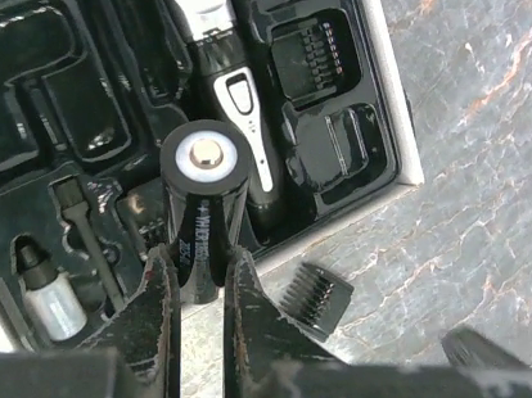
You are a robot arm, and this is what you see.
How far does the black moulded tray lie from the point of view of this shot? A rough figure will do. The depth is 276 mm.
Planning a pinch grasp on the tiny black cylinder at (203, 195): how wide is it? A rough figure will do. Best guess: 17 mm.
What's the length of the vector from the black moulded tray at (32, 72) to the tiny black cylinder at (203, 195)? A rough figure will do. Estimated: 210 mm.
